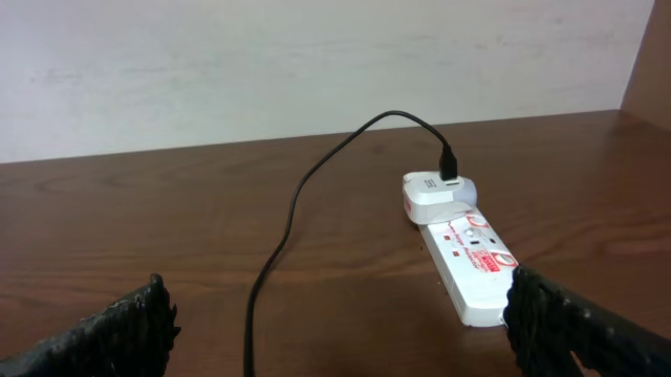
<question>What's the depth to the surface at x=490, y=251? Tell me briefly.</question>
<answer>That's 30.3 centimeters.</answer>
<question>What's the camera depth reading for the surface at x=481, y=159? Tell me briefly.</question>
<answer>I'd estimate 49.8 centimeters.</answer>
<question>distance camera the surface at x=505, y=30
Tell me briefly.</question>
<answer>It's roughly 54.3 centimeters from the lens.</answer>
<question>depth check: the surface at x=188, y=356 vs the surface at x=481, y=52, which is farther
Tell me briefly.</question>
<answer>Probably the surface at x=481, y=52.</answer>
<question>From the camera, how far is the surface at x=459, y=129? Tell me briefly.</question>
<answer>Depth: 59.7 centimeters.</answer>
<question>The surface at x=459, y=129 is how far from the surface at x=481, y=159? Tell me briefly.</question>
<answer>~11.7 centimeters</answer>
